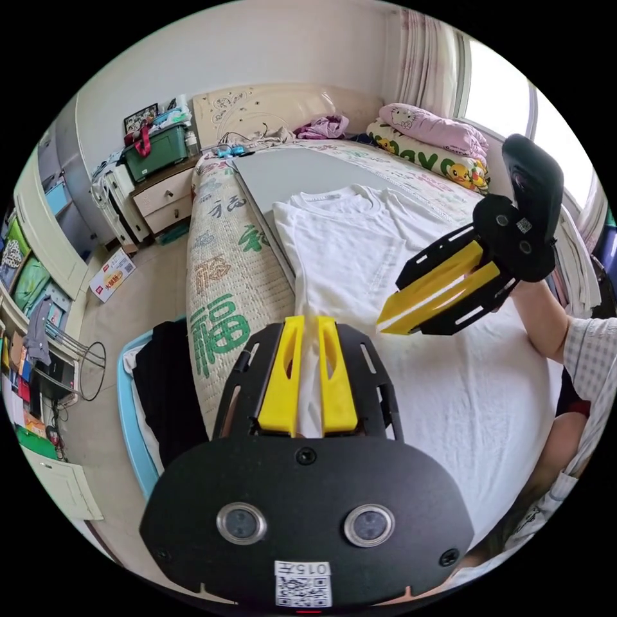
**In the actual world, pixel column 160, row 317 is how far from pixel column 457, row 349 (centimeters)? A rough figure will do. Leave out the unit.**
133

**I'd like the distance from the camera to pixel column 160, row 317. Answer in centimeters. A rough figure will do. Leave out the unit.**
89

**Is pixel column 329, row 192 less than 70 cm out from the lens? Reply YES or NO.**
YES

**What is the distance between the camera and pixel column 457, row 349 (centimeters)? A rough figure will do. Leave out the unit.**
20

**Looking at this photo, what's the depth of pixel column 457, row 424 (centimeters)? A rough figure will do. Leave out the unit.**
15

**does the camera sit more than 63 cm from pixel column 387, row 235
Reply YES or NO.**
NO

